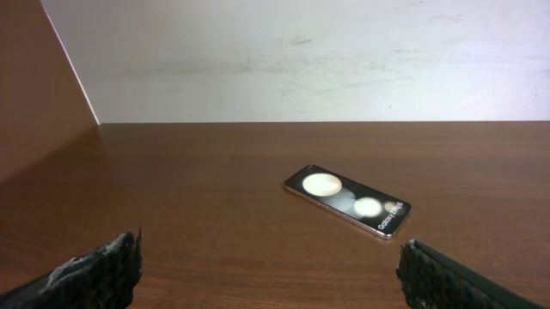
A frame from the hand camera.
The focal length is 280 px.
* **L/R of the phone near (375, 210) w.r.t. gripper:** Right
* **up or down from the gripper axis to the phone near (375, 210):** Down
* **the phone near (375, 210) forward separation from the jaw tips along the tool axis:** 21.7 centimeters
